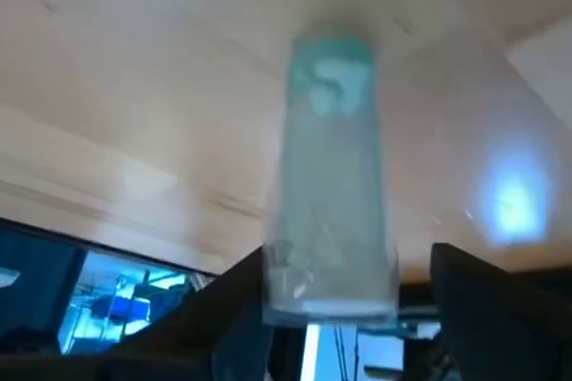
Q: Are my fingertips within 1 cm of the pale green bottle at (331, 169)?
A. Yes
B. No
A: B
